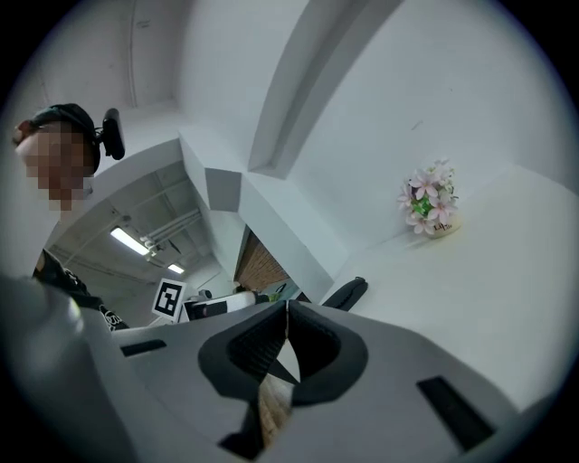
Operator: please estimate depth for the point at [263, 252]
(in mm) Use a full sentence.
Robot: From where the picture was taken, the point at [263, 252] is about 1598 mm away.
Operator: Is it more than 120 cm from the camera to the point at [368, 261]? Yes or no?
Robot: no
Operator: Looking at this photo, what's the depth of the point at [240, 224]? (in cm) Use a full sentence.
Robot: The range from the camera to the point at [240, 224] is 129.4 cm.
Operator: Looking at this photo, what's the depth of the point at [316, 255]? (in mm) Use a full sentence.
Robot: Measured from the camera, the point at [316, 255] is 625 mm away.
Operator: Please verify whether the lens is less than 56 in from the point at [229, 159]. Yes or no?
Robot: yes
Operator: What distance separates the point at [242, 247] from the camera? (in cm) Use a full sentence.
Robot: The distance between the lens and the point at [242, 247] is 176.7 cm.
